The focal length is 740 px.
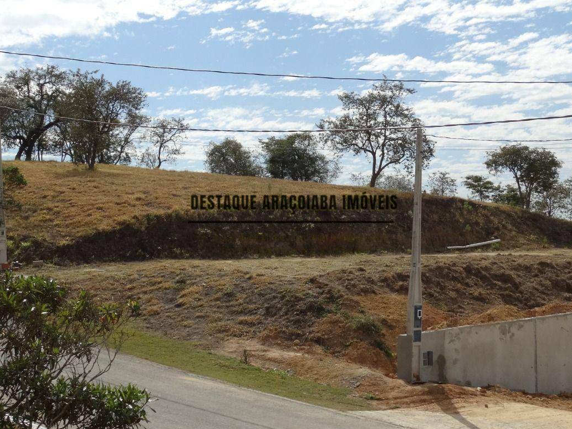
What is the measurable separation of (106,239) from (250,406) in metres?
21.5

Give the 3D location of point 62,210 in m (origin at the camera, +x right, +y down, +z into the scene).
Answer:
(-11.50, -0.18, 37.87)

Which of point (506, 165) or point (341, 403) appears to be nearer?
point (341, 403)

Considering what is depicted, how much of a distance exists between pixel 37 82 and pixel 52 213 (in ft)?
94.3

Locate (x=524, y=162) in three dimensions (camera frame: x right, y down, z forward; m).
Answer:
(22.52, -4.92, 70.78)

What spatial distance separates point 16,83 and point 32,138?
4858 mm

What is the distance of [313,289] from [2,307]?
16169 mm

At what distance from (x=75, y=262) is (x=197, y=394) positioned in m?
18.9

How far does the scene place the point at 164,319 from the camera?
22.5 m

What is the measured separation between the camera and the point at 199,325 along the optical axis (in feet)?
71.1

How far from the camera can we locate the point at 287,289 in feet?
74.9

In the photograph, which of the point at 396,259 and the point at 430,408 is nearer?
the point at 430,408

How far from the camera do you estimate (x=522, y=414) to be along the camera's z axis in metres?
15.6

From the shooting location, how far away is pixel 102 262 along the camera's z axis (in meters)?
32.6

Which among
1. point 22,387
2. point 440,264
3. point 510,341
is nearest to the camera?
point 22,387

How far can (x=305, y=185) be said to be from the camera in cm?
5262

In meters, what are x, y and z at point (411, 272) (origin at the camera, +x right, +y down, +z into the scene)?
(2.79, 1.29, 16.65)

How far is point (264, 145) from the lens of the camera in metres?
77.0

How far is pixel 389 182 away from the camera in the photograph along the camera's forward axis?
79.0 metres

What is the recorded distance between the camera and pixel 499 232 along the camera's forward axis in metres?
48.1

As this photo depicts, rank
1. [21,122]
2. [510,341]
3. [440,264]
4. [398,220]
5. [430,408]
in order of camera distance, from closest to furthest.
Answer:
1. [430,408]
2. [510,341]
3. [440,264]
4. [398,220]
5. [21,122]

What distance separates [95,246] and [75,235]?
1.29m
